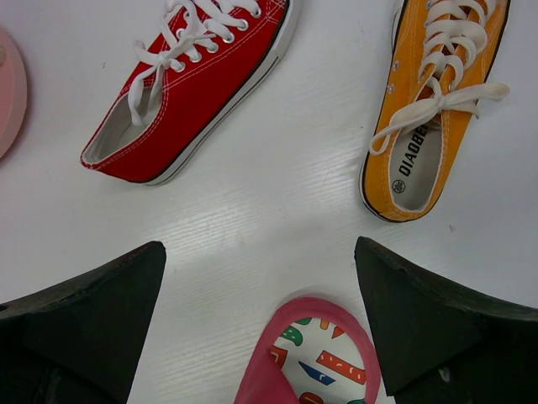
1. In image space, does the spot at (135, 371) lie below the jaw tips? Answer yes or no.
Yes.
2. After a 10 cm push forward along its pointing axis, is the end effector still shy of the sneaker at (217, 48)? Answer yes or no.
Yes.
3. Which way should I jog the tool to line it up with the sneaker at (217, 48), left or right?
Left.
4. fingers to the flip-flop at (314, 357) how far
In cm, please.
16.2 cm.
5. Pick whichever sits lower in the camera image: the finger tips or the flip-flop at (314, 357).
The flip-flop at (314, 357).
